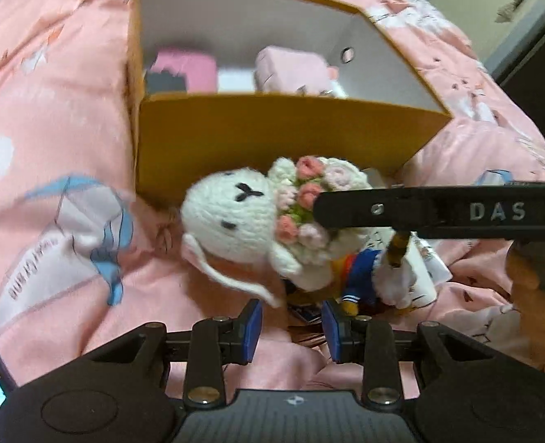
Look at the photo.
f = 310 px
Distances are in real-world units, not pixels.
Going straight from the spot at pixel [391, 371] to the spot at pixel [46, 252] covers 17cm.
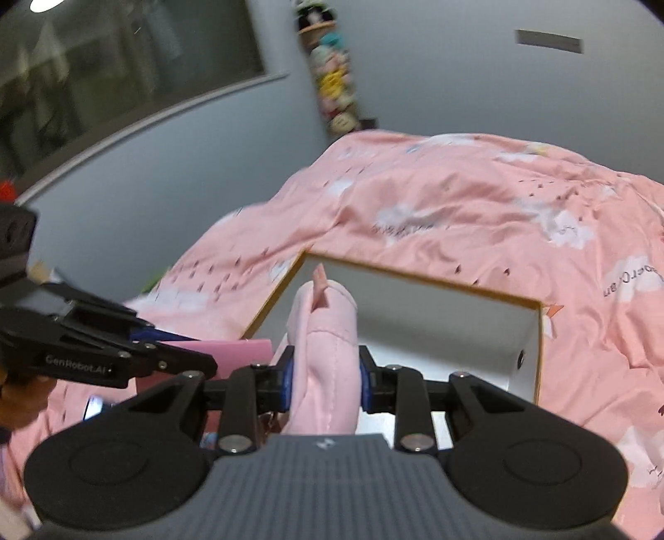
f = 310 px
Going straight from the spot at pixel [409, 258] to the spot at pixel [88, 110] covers 151cm.
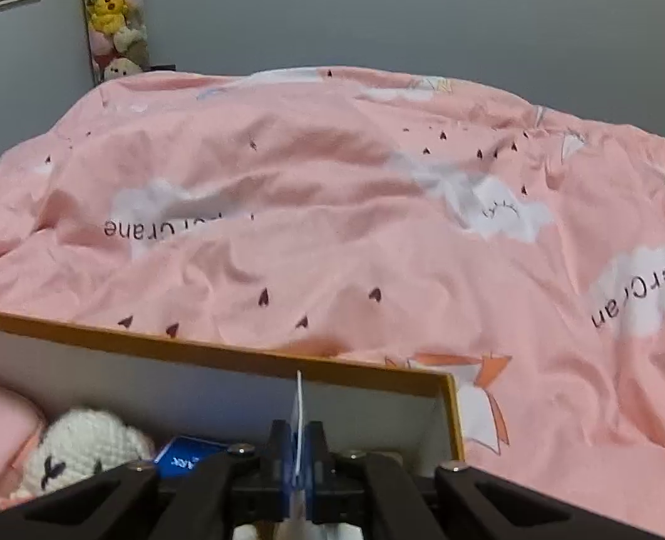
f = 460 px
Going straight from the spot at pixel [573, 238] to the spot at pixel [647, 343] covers 20cm.
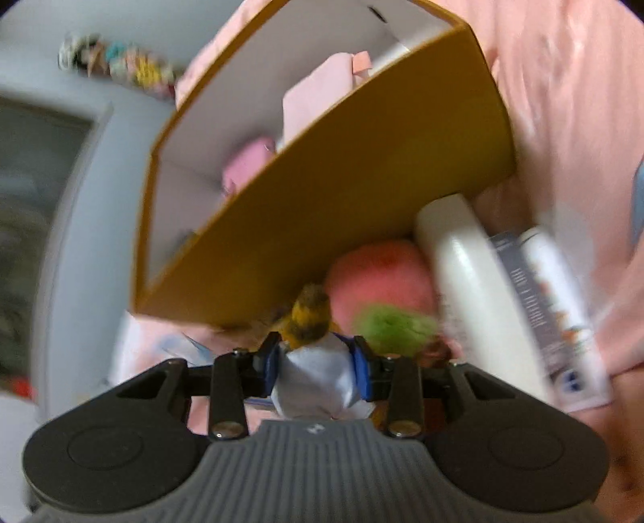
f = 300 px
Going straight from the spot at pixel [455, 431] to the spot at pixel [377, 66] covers 30cm.
